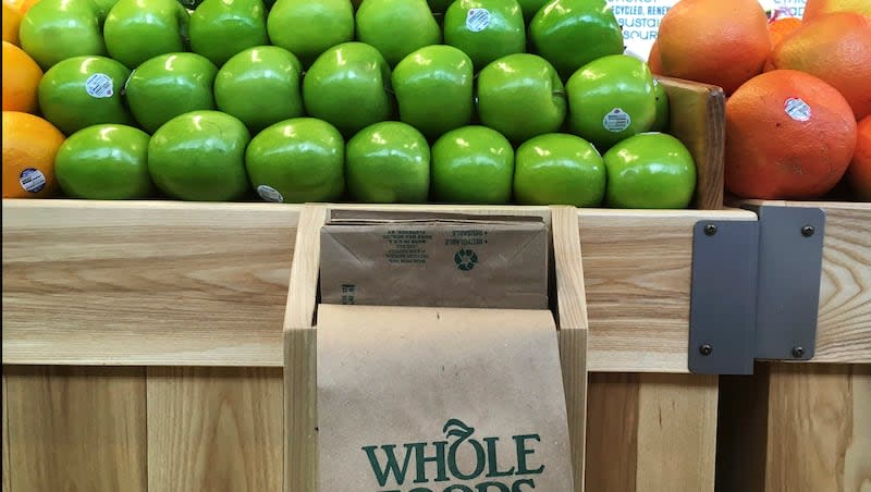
| spatial distance the wood plank at column 639, row 285 to the green apple at column 297, row 161 | 11.1 inches |
| straight-line distance the metal bracket at column 756, row 288 to the orange fruit at column 787, row 137 | 4.9 inches |
| range to the wood plank at column 639, row 285 | 35.1 inches |
| 3D distance between the gray metal plate at column 788, row 281 and point column 617, row 298 | 5.2 inches |
